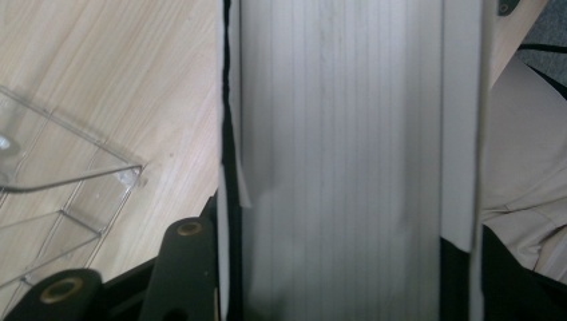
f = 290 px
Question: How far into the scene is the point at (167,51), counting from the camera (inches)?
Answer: 10.6 in

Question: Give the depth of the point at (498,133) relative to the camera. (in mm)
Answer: 364 mm

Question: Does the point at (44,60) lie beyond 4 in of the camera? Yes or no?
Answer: Yes

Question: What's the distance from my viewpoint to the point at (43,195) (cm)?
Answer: 27.8 cm

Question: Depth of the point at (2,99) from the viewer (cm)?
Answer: 26.9 cm

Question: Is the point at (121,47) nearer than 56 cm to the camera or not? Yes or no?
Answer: Yes

